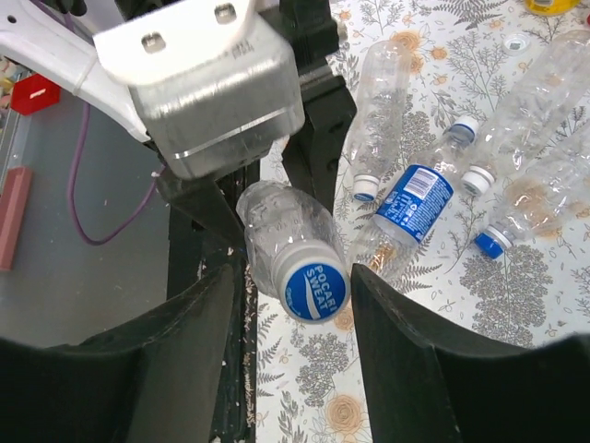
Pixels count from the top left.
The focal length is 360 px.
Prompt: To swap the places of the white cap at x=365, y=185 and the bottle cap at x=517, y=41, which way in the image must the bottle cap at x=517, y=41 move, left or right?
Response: Left

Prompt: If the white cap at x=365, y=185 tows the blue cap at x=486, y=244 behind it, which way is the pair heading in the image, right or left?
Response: Left

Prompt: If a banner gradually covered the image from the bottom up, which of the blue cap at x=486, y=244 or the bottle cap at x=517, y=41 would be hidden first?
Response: The blue cap

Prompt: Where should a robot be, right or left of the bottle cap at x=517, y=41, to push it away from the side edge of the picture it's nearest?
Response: Right

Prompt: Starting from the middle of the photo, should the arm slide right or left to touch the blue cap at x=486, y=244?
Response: Right

